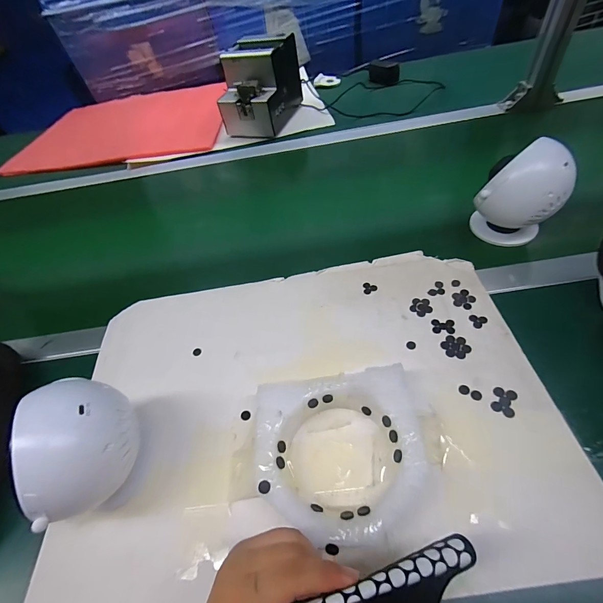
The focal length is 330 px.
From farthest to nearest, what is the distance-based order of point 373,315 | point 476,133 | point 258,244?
1. point 258,244
2. point 476,133
3. point 373,315

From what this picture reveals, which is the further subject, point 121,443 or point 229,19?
point 229,19

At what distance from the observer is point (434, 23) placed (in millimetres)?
952

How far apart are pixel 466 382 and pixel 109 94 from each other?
1.222 m

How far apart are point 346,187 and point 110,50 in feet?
2.686

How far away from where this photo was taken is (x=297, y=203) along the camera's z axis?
1.247m

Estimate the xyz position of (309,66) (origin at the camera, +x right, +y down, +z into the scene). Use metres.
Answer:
(0.024, -0.708, 0.993)

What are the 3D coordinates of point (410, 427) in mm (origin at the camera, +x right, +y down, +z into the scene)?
(94, 110, 287)

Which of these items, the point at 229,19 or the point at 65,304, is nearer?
the point at 65,304

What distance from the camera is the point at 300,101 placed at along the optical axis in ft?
2.696

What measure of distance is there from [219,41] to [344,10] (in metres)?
0.357

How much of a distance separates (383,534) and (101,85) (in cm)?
127.5

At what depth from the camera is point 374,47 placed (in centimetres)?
98.0

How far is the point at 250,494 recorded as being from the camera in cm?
28.9

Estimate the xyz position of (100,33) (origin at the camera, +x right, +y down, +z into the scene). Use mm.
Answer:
(-543, -723, 889)

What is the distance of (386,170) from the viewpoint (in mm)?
1203

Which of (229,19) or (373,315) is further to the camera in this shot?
(229,19)

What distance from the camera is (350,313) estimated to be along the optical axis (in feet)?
1.352

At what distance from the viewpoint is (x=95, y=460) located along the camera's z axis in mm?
252

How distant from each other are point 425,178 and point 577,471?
1113 millimetres

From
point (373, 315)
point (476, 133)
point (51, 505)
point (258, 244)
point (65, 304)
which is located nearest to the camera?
point (51, 505)

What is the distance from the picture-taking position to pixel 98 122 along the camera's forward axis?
3.262 feet

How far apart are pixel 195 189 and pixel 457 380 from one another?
1.049m
